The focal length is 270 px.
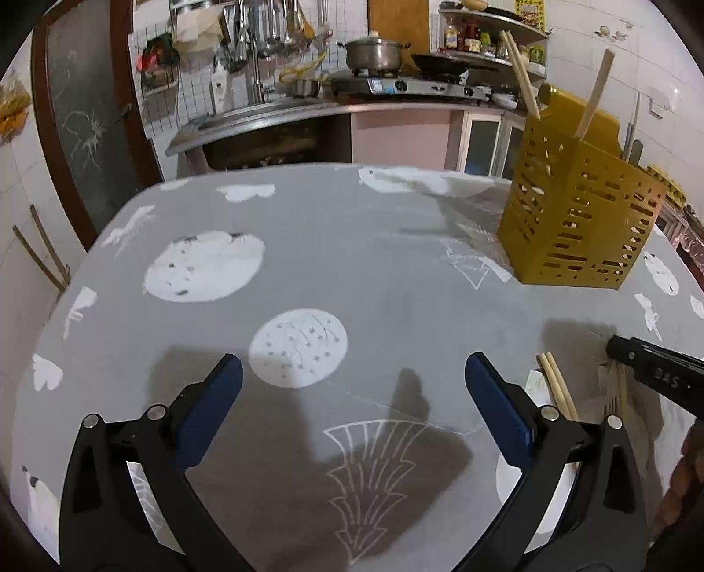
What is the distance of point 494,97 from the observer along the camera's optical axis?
1222mm

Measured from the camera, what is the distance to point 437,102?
919 mm

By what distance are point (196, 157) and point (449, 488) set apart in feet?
3.195

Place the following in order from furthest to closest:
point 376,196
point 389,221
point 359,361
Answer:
1. point 376,196
2. point 389,221
3. point 359,361

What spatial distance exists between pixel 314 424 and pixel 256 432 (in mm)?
32

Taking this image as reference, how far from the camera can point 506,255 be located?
0.729 feet

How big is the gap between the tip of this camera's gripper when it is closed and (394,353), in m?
0.038

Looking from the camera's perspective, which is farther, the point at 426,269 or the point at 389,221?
the point at 389,221

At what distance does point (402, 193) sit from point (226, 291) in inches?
8.16

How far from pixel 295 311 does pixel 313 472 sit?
0.104 metres

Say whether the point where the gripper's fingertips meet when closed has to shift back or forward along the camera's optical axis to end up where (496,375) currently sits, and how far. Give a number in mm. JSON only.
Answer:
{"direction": "back", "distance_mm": 43}

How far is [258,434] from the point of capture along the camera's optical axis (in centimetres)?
12.1

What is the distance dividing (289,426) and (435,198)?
26.1cm

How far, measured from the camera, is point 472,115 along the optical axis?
1.024m

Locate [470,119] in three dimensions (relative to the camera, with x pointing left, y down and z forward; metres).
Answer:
(-0.557, -0.758, 1.034)

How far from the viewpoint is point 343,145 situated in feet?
3.039

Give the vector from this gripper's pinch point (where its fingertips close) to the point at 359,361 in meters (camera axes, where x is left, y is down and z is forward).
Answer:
(-0.004, 0.013, 0.024)

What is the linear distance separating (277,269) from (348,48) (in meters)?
1.181

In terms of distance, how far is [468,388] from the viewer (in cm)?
10.6

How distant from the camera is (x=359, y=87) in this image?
2.869 ft

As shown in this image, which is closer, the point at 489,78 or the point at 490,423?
the point at 490,423

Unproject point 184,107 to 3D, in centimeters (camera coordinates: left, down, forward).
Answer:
(79.2, -81.4, 90.5)

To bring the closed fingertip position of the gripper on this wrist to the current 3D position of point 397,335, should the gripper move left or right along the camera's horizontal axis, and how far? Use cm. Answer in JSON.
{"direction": "right", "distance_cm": 2.9}

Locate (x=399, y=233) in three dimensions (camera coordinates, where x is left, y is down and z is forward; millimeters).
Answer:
(-42, -41, 238)

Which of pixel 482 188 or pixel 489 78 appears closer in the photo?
pixel 482 188

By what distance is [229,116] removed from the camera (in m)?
0.856

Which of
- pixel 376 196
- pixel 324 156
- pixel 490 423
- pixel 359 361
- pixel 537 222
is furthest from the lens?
pixel 324 156
